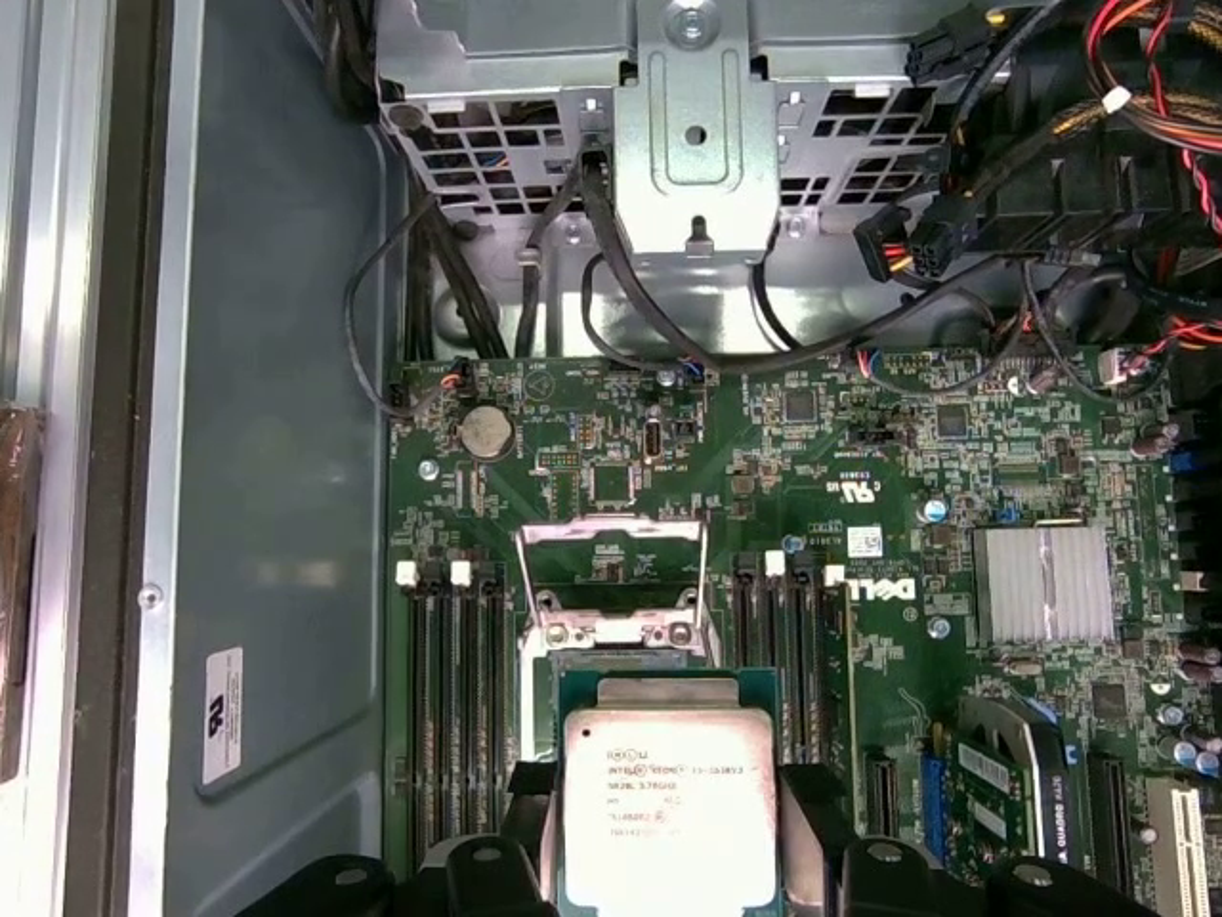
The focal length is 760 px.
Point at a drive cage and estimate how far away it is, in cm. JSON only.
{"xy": [695, 113], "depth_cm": 22.3}
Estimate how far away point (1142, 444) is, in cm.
28.3
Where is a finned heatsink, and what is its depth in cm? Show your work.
Location: (1045, 583)
Edge pixels: (977, 587), (1111, 582)
Size in pixels = sqrt((1111 - 977)^2 + (587 - 582)^2) = 134 px
Real size: about 4.7 cm
Depth = focal length * real size / size in pixels = 760 * 4.7 / 134 = 26.7 cm
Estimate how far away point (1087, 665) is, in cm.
28.0
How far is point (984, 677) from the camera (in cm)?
28.1
